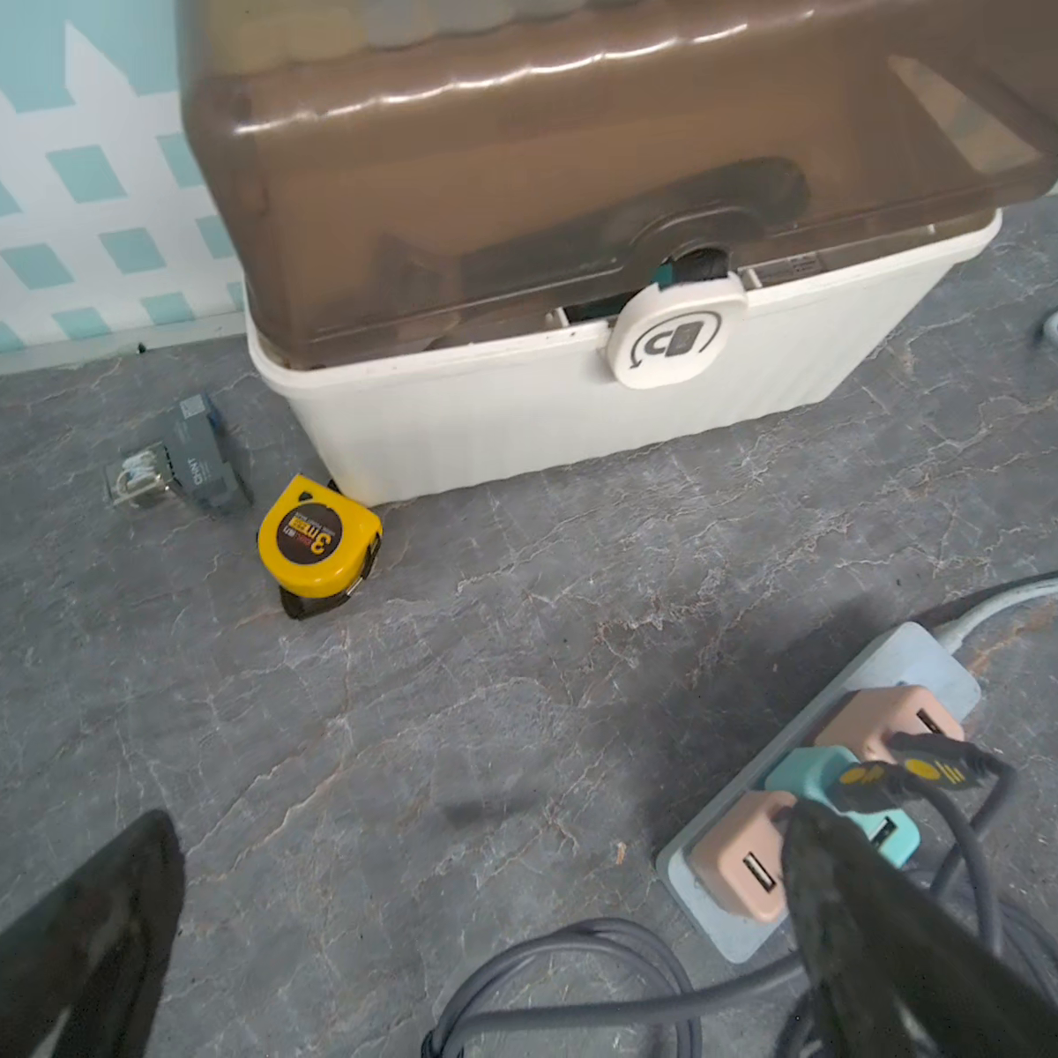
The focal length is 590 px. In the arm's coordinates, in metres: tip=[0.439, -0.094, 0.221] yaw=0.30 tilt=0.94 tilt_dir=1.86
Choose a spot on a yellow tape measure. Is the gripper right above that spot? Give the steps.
Yellow tape measure: at (317, 540)
Where the gripper would land: (473, 838)
Error right in the picture ≈ -0.084 m
Error up in the picture ≈ 0.133 m
Picture right, in the arm's axes = (cos(yaw), sin(yaw)) = (cos(0.30), sin(0.30)) = (0.955, 0.296)
Picture up, in the arm's axes = (-sin(yaw), cos(yaw)) = (-0.296, 0.955)
Move = error right × picture right + error up × picture up = -0.084 × (0.955, 0.296) + 0.133 × (-0.296, 0.955) = (-0.120, 0.102) m
Goal = tip + move = (0.439, -0.094) + (-0.120, 0.102) = (0.319, 0.008) m
Length of the move = √((-0.120)² + 0.102²) = 0.157 m
Lined up (within 0.02 m)? 0.157 ≥ 0.02, so no
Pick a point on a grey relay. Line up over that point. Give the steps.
Grey relay: at (179, 459)
Where the gripper would land: (473, 838)
Error right in the picture ≈ -0.169 m
Error up in the picture ≈ 0.182 m
Picture right, in the arm's axes = (cos(yaw), sin(yaw)) = (cos(0.30), sin(0.30)) = (0.955, 0.296)
Picture up, in the arm's axes = (-sin(yaw), cos(yaw)) = (-0.296, 0.955)
Move = error right × picture right + error up × picture up = -0.169 × (0.955, 0.296) + 0.182 × (-0.296, 0.955) = (-0.215, 0.124) m
Goal = tip + move = (0.439, -0.094) + (-0.215, 0.124) = (0.224, 0.030) m
Length of the move = √((-0.215)² + 0.124²) = 0.248 m
Lined up before the move (within 0.02 m)? 0.248 ≥ 0.02, so no
